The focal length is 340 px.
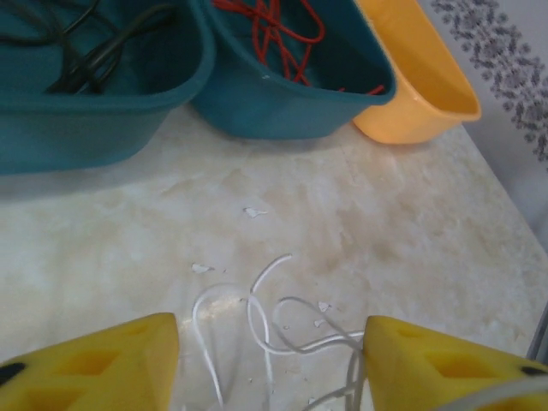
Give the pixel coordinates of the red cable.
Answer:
(274, 26)

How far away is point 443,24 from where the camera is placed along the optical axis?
55.9 centimetres

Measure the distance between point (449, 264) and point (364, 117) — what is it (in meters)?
0.156

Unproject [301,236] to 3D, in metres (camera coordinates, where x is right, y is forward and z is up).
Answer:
(0.022, 0.223, -0.019)

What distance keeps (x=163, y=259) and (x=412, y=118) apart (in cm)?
23.5

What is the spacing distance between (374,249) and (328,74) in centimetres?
15.8

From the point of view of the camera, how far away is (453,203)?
1.205 feet

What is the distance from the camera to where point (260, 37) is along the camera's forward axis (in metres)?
0.285

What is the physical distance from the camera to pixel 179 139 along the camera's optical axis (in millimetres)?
202

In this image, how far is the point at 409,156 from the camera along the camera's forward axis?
0.358m

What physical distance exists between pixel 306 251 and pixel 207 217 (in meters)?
0.069

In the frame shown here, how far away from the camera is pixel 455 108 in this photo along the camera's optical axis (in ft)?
1.207

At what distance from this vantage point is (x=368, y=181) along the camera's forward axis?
294mm

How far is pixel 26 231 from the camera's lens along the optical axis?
0.139 meters

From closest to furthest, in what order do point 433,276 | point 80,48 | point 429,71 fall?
point 80,48 → point 433,276 → point 429,71

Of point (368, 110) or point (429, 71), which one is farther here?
point (429, 71)

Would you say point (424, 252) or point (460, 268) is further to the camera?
point (460, 268)

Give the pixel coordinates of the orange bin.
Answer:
(419,94)

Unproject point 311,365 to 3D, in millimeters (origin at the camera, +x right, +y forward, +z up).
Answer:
(24, 185, -87)
